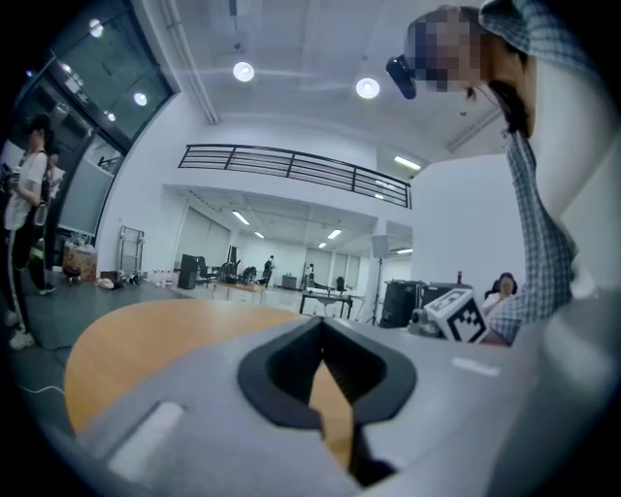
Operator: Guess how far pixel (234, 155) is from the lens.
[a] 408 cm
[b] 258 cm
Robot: b
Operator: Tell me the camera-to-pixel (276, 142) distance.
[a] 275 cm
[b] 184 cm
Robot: a
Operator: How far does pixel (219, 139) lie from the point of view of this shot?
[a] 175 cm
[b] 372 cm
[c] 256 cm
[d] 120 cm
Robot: c
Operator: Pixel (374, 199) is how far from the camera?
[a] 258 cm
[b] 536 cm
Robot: a
